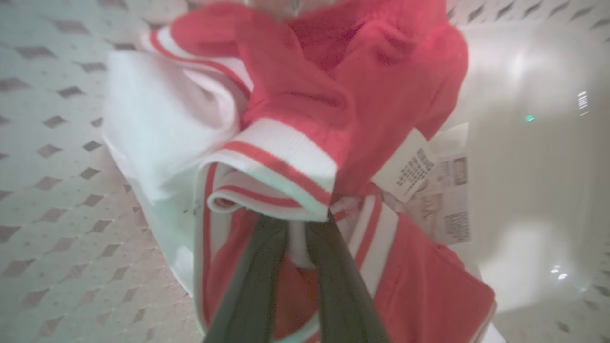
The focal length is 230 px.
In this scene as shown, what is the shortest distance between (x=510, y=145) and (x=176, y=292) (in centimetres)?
23.0

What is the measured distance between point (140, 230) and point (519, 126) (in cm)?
22.8

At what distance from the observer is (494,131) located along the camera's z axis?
13.4 centimetres

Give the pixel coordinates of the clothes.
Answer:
(305,95)

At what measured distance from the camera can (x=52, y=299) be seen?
9.4cm

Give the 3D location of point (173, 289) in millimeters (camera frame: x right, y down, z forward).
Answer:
(-88, 84, 154)

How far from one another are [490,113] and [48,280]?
23.6 cm

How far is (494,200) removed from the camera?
0.140m

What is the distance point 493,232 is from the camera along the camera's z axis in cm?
14.5

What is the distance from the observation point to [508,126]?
131 millimetres

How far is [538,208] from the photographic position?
0.435 feet

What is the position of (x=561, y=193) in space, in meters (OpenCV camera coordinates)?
(0.146, 0.016, 0.124)

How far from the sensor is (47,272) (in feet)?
0.305

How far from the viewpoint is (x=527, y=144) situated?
0.420 ft
